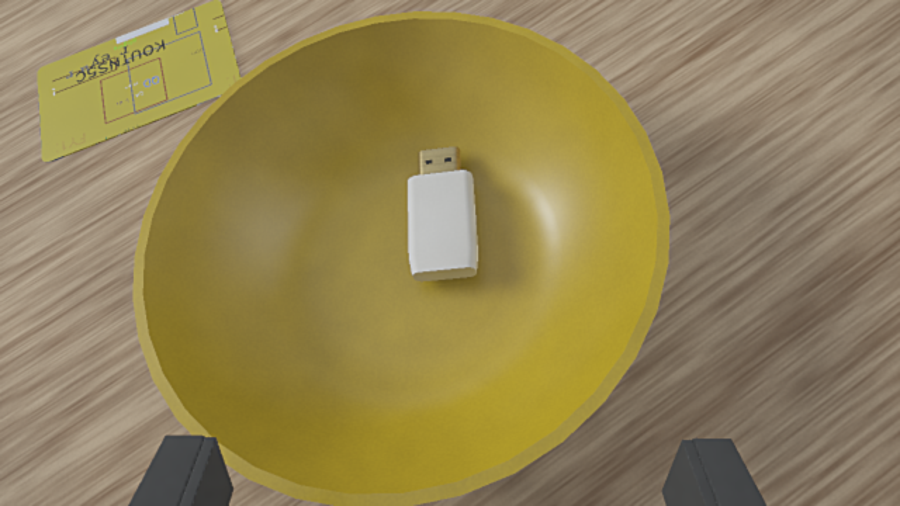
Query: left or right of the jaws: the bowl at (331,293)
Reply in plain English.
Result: Easy: left.
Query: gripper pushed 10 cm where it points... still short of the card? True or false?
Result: True.
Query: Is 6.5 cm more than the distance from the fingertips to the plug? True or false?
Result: False.
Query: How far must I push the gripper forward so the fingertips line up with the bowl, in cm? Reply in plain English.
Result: 8.4 cm or so.
